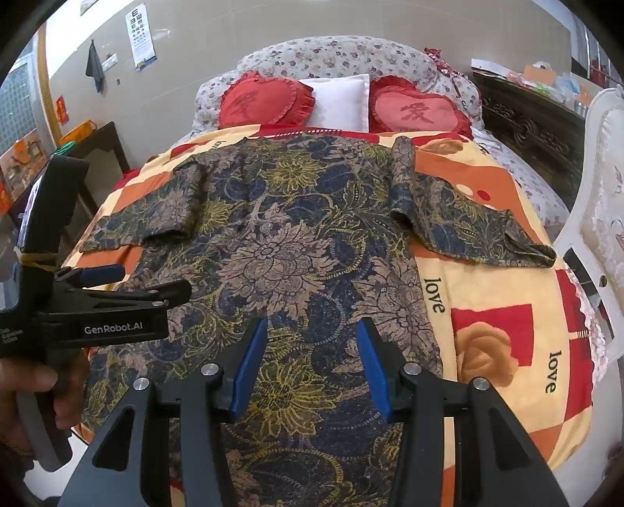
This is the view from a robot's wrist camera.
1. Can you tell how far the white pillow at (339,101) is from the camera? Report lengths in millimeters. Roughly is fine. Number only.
734
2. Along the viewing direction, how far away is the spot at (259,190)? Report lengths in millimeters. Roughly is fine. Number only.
371
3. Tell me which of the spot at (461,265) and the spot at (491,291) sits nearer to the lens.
spot at (491,291)
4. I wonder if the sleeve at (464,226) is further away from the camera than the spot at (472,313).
yes
